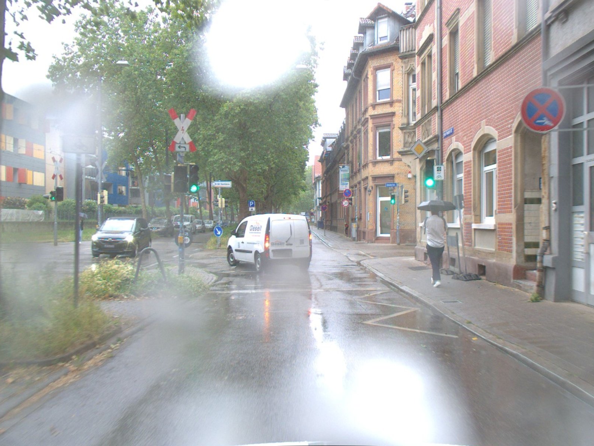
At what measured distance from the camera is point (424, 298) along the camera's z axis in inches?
468

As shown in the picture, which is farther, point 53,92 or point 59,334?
point 53,92

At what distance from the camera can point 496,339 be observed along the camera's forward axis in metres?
7.68

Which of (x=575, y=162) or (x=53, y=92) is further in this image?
(x=575, y=162)

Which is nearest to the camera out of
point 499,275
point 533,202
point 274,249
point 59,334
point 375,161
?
point 59,334

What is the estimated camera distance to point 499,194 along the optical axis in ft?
43.6

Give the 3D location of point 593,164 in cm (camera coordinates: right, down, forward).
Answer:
(478, -91, 945)

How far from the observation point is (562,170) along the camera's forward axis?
33.0 ft

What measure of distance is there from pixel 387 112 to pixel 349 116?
628 inches

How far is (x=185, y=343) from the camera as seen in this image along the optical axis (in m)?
7.85

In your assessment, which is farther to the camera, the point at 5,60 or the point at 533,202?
the point at 533,202

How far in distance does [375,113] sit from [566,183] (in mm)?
27235

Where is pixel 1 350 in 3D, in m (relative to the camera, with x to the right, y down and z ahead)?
(-2.94, 1.21, 6.13)

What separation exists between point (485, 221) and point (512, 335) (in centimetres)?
772

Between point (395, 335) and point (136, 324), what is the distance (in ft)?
12.5

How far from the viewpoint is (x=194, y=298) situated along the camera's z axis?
12.8 metres

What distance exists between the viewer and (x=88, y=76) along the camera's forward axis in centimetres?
806

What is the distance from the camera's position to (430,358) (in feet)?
44.3

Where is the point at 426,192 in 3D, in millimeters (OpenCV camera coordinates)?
(4580, -1029, 21039)

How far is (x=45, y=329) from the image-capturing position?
25.6ft

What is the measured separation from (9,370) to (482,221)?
11.9 metres

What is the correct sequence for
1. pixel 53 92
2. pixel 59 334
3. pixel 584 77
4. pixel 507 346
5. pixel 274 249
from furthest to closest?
pixel 274 249 → pixel 584 77 → pixel 53 92 → pixel 507 346 → pixel 59 334

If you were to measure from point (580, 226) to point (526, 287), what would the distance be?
1.99 metres
